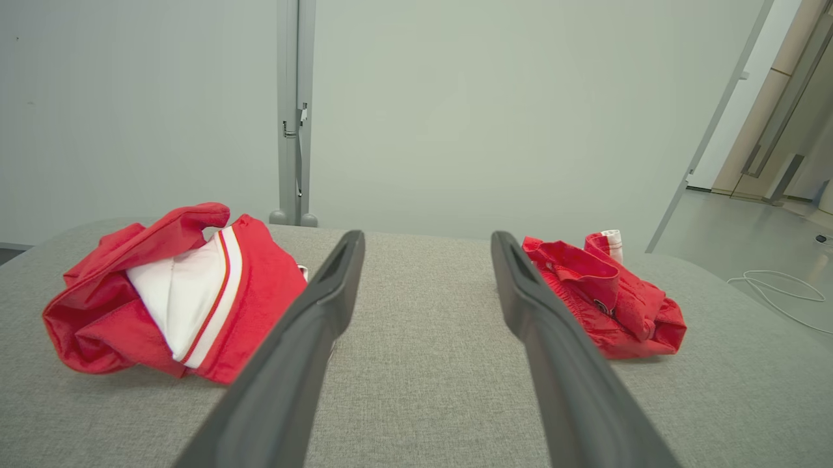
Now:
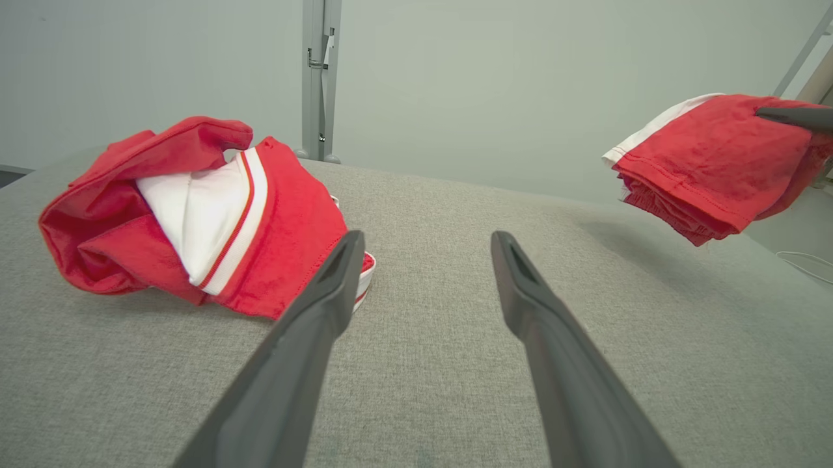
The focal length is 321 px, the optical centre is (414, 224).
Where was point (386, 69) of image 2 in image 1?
[355, 135]
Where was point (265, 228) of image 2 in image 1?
[239, 303]
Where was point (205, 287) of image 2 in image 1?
[187, 362]
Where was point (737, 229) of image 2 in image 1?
moved
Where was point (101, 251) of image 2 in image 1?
[96, 336]
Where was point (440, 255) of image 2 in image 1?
[401, 312]
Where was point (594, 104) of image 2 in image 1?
[545, 154]
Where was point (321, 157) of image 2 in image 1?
[298, 217]
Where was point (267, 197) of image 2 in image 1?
[242, 273]
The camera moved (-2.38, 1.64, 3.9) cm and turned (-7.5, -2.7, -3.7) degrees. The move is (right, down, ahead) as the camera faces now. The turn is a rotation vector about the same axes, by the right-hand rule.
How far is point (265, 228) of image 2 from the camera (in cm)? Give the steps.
Same point in image 1: (239, 303)
Lens distortion: small
Without the rotation = (239, 303) rotated by (7.5, 2.7, 3.7) degrees = (258, 248)
Disparity in y = 248 - 228 = 20 px
Pixels from centre = 248 - 224 = 24 px
Depth = (focal length × move down - pixels from centre × move ahead) / disparity = (321 × 1.64 - 24 × 3.9) / 20 = (526.44 - 93.6) / 20 = 432.84 / 20 = 21.6 cm
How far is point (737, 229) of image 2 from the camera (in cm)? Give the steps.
Same point in image 1: it moved, so can't triangulate
Depth by eye ≈ 24.9 cm
